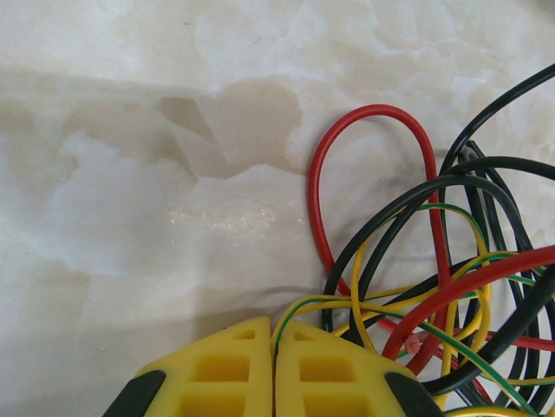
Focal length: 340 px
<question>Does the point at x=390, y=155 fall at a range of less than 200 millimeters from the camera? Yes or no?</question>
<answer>yes</answer>
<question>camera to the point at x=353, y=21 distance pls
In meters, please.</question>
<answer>0.108 meters</answer>
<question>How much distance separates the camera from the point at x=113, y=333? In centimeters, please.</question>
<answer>7.9 centimeters</answer>
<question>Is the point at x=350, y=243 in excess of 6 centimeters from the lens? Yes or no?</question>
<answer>yes</answer>
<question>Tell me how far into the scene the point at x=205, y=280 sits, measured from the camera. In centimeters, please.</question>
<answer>8.9 centimeters</answer>
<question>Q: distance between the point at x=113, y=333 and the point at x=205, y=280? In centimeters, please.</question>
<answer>2.5 centimeters</answer>
